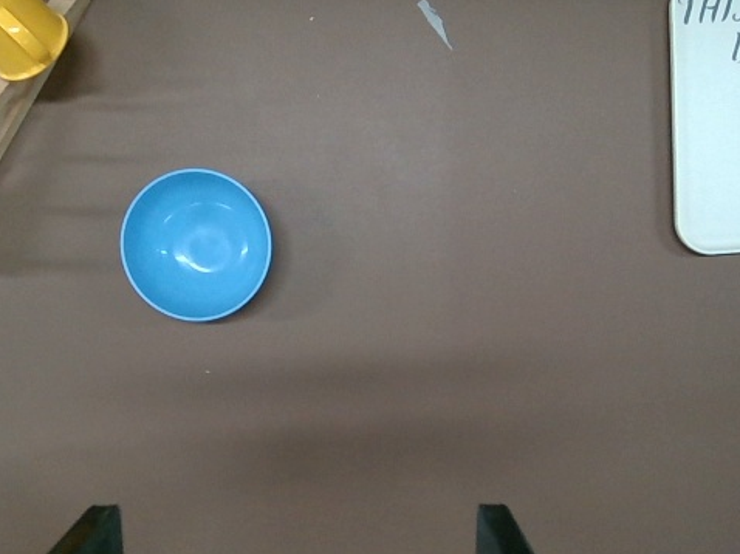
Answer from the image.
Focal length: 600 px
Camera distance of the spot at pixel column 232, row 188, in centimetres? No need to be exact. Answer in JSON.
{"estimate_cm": 53}

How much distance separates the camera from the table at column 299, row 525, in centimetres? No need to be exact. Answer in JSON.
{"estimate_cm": 59}

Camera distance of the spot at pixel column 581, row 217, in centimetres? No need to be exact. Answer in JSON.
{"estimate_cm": 58}

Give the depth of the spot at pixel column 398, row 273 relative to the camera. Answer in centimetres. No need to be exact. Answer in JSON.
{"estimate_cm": 58}

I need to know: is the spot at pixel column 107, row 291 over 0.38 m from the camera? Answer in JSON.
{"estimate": true}

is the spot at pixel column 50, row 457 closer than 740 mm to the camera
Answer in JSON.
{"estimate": true}

